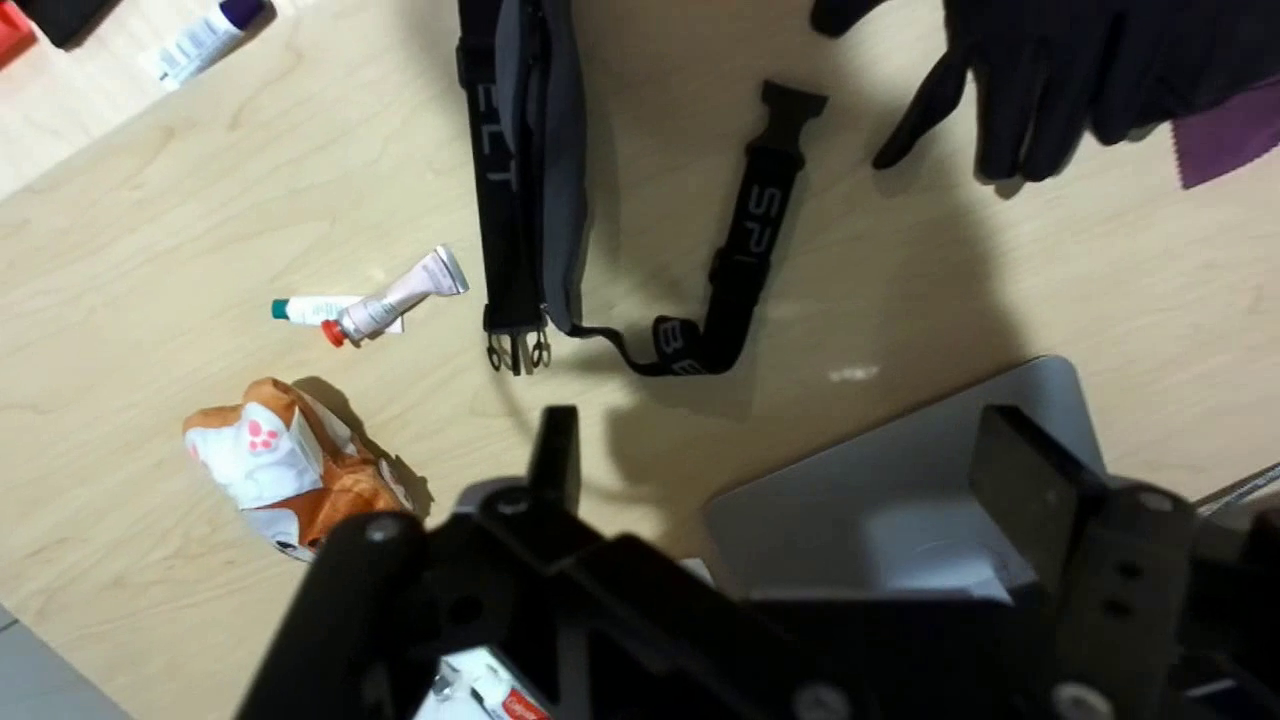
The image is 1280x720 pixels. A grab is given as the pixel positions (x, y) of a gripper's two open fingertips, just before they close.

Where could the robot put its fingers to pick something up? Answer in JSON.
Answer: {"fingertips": [[351, 278], [380, 345]]}

